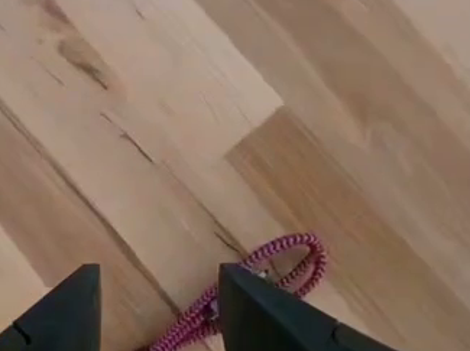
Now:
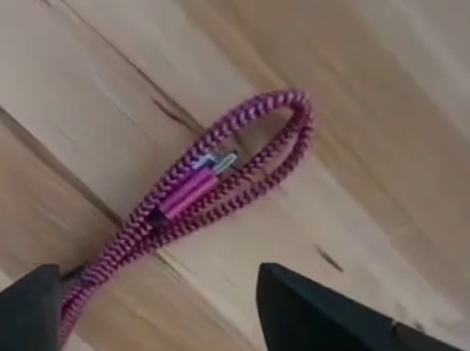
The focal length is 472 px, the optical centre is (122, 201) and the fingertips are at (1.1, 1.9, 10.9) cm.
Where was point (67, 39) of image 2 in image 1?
[162, 189]
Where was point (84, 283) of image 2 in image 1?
out of view
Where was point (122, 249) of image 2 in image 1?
[180, 332]
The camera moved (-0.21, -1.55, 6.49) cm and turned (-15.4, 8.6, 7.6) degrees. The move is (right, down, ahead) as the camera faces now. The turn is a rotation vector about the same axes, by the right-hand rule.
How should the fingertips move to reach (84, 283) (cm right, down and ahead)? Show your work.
In image 1: out of view, so can't triangulate
Estimated depth ≈ 15.6 cm
Right of the camera = (x − centre x) × depth ÷ focal length = (84 − 122) × 15.6 ÷ 472 = -1.3 cm
Down from the camera = (y − centre y) × depth ÷ focal length = (283 − 201) × 15.6 ÷ 472 = 2.7 cm
From the fingertips = (right, down, depth) − fingertips = (-1.3, 2.7, 15.6) − (1.1, 1.9, 10.9) = (-2.4, 0.8, 4.7) cm
Between the fingers? no
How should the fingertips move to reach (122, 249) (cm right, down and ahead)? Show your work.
In image 1: (180, 332)
Lens distortion: small
Without the rotation = (180, 332) rotated by (15.4, -8.6, -7.6) degrees = (116, 198)
Parallax in y = 198 − 249 = -51 px
Pixels from centre = 198 − 201 = -3 px
Depth = (focal length × move down − pixels from centre × move ahead) ÷ parallax = (472 × (-1.55) − (-3) × 6.49) ÷ (-51) = (-731.6 − (-19.47)) ÷ (-51) = -712.13 ÷ (-51) = 14.0 cm
Right of the camera = (x − centre x) × depth ÷ focal length = (122 − 122) × 14.0 ÷ 472 = 0.0 cm
Down from the camera = (y − centre y) × depth ÷ focal length = (249 − 201) × 14.0 ÷ 472 = 1.4 cm
From the fingertips = (right, down, depth) − fingertips = (0.0, 1.4, 14.0) − (1.1, 1.9, 10.9) = (-1.1, -0.5, 3.1) cm
Between the fingers? no
